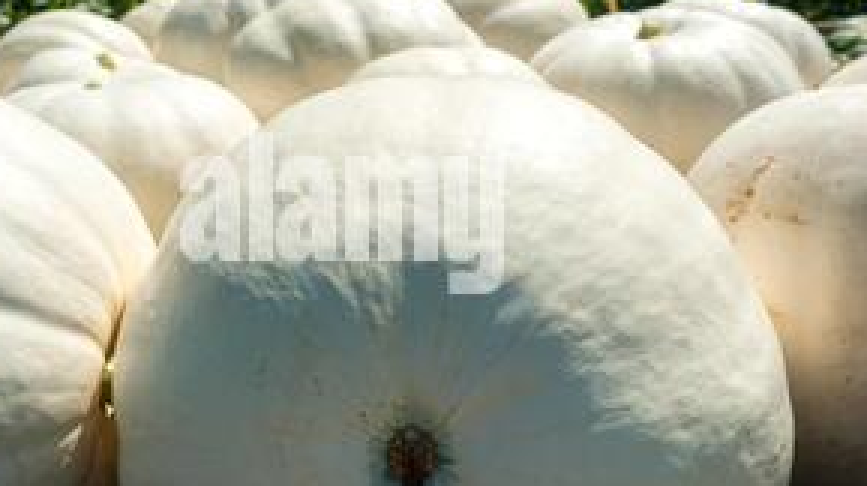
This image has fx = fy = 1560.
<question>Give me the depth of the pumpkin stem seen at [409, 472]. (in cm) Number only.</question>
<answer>75.9</answer>
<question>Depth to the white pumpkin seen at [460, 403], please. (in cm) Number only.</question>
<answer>76.8</answer>
